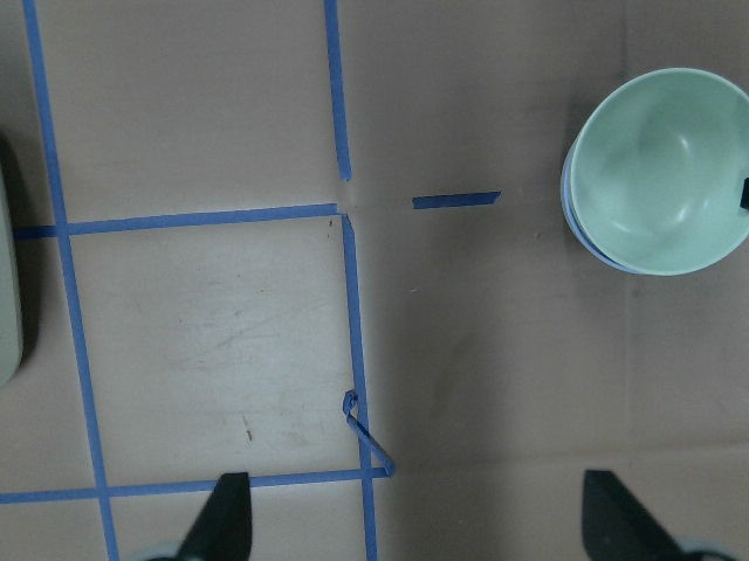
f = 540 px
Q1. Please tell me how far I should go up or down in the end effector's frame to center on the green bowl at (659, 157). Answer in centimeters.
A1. up by 12.9 cm

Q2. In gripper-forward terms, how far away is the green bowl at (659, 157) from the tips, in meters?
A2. about 0.288 m

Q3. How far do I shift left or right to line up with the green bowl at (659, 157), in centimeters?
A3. right by 21.4 cm

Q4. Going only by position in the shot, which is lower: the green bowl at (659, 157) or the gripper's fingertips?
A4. the gripper's fingertips

